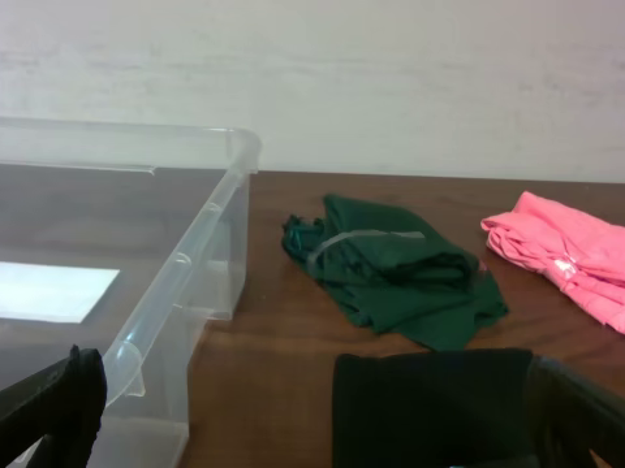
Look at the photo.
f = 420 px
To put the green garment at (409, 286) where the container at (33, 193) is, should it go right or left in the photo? Left.
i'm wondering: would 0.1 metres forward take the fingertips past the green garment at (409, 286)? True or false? False.
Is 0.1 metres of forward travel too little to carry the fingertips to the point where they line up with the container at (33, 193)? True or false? True.
